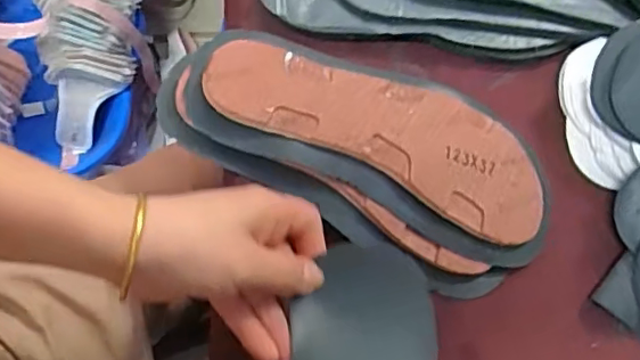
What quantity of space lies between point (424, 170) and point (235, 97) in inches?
5.01

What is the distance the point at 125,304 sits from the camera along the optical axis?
0.48 meters

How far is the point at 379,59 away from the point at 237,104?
113 millimetres

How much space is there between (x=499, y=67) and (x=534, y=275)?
0.15 m

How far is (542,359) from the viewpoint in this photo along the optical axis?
1.295ft

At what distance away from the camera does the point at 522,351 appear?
15.54 inches

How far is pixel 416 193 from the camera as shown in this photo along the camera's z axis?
1.287 feet

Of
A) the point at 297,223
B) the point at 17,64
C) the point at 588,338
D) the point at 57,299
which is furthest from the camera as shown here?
the point at 17,64

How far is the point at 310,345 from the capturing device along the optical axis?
14.08 inches

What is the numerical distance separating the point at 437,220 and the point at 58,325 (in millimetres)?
274

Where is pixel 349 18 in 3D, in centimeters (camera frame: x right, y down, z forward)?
(2.0, -11.1, 43.9)

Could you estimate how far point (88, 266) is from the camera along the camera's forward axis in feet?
1.05

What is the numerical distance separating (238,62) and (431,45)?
0.456 ft

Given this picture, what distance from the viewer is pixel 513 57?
0.46 m

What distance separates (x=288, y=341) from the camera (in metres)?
0.36

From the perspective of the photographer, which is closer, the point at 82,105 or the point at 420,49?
the point at 420,49

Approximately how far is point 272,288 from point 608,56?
266 millimetres

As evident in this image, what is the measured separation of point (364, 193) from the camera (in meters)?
0.40

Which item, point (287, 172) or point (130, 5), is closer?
point (287, 172)

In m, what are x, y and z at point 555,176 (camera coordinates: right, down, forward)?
(0.162, -0.003, 0.436)

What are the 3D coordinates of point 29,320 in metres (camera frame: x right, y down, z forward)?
(-0.197, 0.095, 0.429)

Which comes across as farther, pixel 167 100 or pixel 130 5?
pixel 130 5

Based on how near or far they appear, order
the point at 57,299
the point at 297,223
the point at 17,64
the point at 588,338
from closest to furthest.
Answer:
the point at 297,223 < the point at 588,338 < the point at 57,299 < the point at 17,64
